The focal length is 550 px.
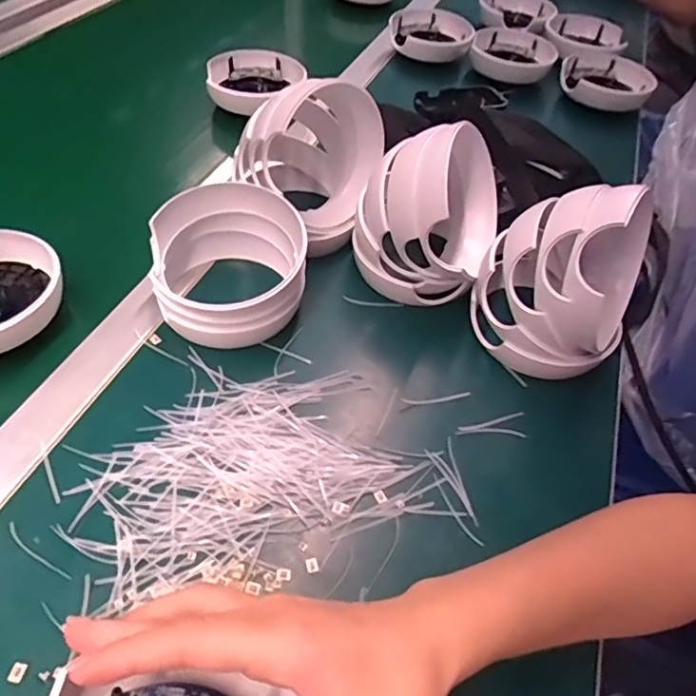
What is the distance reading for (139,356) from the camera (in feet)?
1.346

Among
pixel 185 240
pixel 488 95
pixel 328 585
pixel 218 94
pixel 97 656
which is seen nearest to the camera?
pixel 97 656

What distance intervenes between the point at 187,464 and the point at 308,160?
0.324 meters

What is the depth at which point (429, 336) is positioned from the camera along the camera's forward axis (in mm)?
453

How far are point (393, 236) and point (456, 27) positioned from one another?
0.560 metres

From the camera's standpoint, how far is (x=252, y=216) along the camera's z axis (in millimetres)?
437

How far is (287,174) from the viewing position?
54.5 centimetres

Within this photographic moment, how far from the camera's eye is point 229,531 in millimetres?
325

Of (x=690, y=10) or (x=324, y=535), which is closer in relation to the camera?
(x=324, y=535)

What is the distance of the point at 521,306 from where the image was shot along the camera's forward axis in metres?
0.382

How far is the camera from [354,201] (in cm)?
46.6

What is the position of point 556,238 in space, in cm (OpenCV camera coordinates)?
(13.6, -7.2, 36.0)

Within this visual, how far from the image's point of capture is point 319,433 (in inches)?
14.75

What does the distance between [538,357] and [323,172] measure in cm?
28.0

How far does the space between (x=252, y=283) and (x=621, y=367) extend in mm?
313

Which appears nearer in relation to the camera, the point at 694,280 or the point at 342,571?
the point at 342,571

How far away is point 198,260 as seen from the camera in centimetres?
46.7

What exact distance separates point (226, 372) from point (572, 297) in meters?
0.244

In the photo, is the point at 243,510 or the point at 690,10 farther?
the point at 690,10

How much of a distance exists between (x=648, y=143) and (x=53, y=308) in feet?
4.447

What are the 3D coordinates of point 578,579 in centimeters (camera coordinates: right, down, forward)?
(10.5, 10.5, 25.1)

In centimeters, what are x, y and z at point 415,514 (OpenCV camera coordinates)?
(4.2, 10.4, 34.4)

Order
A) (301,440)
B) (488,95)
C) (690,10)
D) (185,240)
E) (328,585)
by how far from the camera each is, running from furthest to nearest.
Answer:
(690,10)
(488,95)
(185,240)
(301,440)
(328,585)
